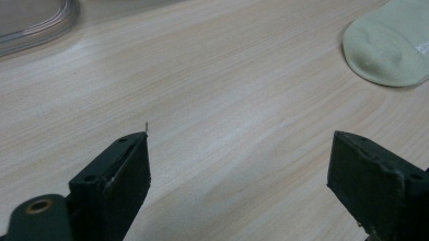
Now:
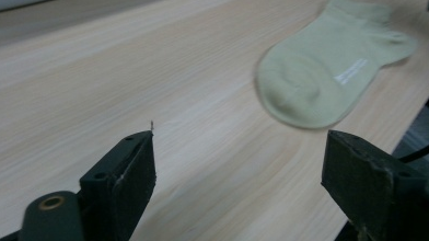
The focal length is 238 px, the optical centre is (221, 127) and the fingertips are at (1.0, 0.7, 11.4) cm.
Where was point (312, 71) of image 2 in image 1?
[393, 41]
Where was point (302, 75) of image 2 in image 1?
[383, 43]
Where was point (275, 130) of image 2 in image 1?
[361, 86]
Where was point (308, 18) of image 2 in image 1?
out of view
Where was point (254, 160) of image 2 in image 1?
[345, 106]
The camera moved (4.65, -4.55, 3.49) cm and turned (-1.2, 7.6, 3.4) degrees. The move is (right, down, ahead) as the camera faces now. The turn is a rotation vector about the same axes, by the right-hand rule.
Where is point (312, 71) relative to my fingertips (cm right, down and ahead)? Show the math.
Match in image 1: (393, 41)
Lens distortion: small
Corrected for the turn = (393, 41) rotated by (1.2, -7.6, -3.4) degrees = (345, 34)
Shift in y = 34 − 71 = -37 px
Pixels from centre = 34 − 127 = -93 px
Depth = (focal length × move down − pixels from centre × move ahead) / shift = (238 × (-4.55) − (-93) × 3.49) / (-37) = (-1082.9 − (-324.57)) / (-37) = -758.33 / (-37) = 20.5 cm
Right of the camera = (x − centre x) × depth / focal length = (312 − 221) × 20.5 / 238 = 7.8 cm
Down from the camera = (y − centre y) × depth / focal length = (71 − 127) × 20.5 / 238 = -4.8 cm
Offset = (right, down, depth) − fingertips = (7.8, -4.8, 20.5) − (1.0, 0.7, 11.4) = (6.8, -5.5, 9.1) cm
Between the fingers? no
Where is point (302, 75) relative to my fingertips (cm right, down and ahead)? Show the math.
Match in image 1: (383, 43)
Lens distortion: small
Corrected for the turn = (383, 43) rotated by (1.2, -7.6, -3.4) degrees = (337, 36)
Shift in y = 36 − 75 = -39 px
Pixels from centre = 36 − 127 = -91 px
Depth = (focal length × move down − pixels from centre × move ahead) / shift = (238 × (-4.55) − (-91) × 3.49) / (-39) = (-1082.9 − (-317.59)) / (-39) = -765.31 / (-39) = 19.6 cm
Right of the camera = (x − centre x) × depth / focal length = (302 − 221) × 19.6 / 238 = 6.7 cm
Down from the camera = (y − centre y) × depth / focal length = (75 − 127) × 19.6 / 238 = -4.3 cm
Offset = (right, down, depth) − fingertips = (6.7, -4.3, 19.6) − (1.0, 0.7, 11.4) = (5.7, -5.0, 8.2) cm
Between the fingers? no
